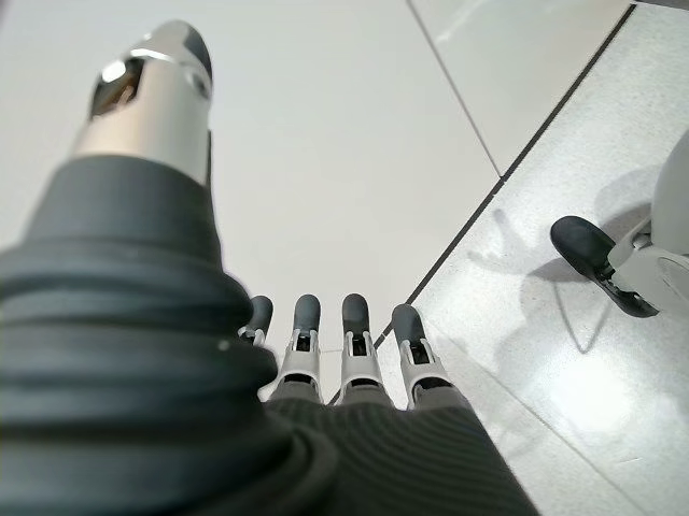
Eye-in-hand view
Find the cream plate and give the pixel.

No cream plate in this image.

Depth reading at pixel x=579, y=270? Give it in cm. Digits only.

58.5

Can you measure pixel x=418, y=19 to the tiled floor at x=560, y=356? Give it in cm. Digits only.

58.8

